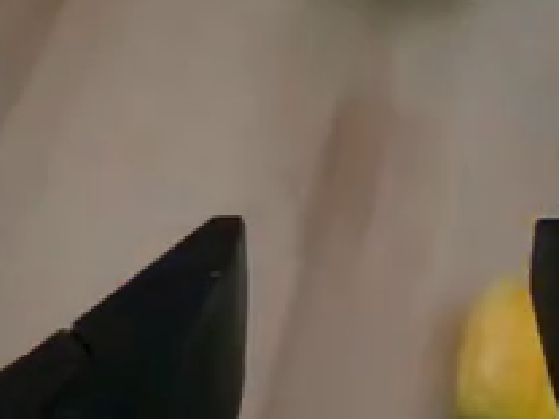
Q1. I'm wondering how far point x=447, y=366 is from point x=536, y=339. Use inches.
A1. Roughly 1.7 inches in a straight line.

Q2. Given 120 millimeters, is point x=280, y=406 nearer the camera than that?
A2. No.

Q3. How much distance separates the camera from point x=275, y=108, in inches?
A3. 12.9 inches from the camera.

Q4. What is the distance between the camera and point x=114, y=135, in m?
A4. Estimated at 0.310 meters.

